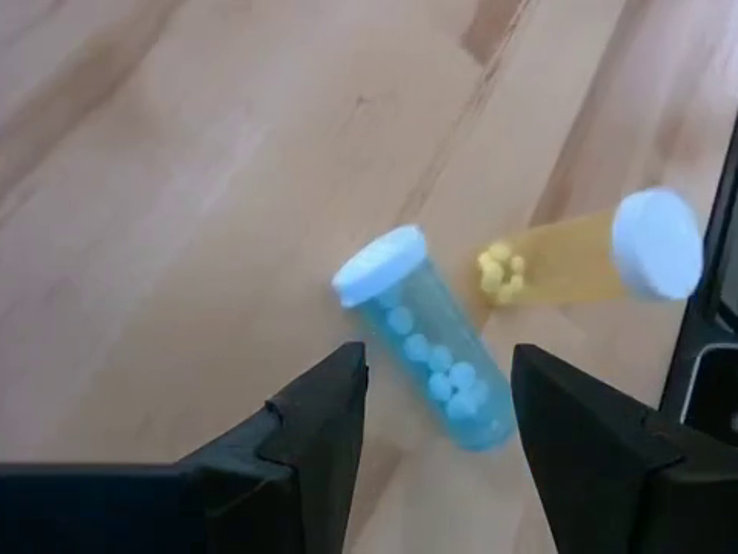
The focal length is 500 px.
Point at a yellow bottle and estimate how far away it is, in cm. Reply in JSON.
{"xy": [617, 253], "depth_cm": 11.6}
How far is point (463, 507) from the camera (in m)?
0.15
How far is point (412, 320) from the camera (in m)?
0.14
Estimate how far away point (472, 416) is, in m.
0.14
